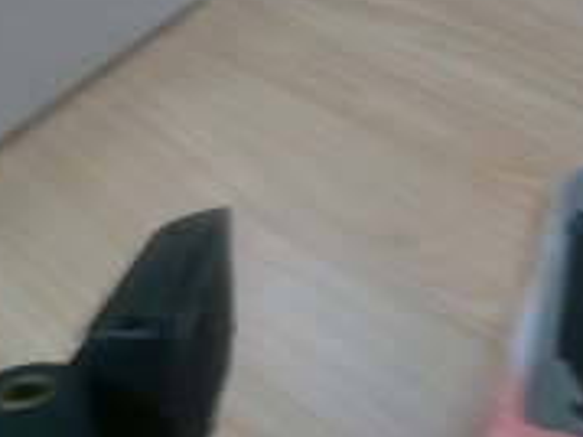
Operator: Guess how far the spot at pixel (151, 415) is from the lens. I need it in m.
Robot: 0.071 m
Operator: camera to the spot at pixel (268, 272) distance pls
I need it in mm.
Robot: 289 mm
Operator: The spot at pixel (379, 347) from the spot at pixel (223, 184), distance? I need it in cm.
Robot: 10.8 cm
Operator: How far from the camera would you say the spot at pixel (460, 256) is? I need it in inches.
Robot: 11.1 in
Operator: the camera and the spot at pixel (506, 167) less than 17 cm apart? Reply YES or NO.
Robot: NO
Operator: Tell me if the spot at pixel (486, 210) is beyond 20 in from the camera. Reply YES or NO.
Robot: NO
